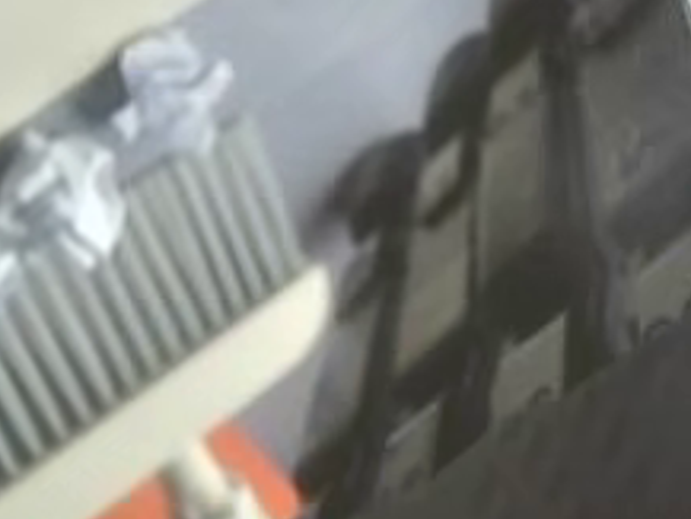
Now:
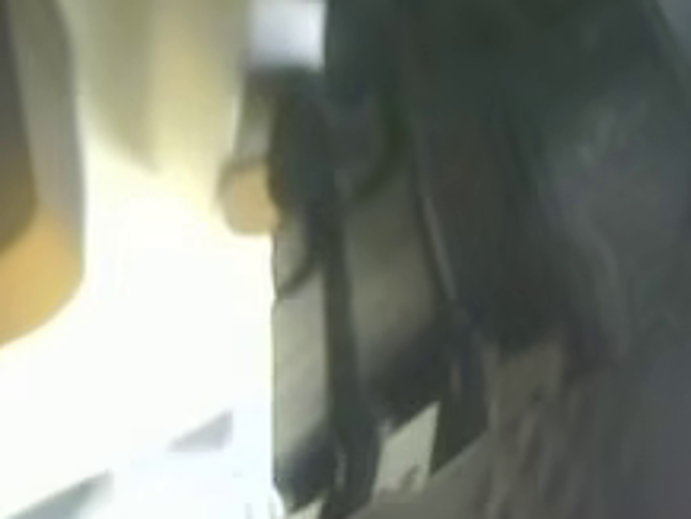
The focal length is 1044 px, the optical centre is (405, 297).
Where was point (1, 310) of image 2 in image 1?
out of view
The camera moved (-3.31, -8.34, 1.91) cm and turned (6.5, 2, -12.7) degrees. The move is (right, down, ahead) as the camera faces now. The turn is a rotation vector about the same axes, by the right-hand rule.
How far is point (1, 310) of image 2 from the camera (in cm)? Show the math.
Same point in image 1: out of view, so can't triangulate
Depth ≈ 18.4 cm
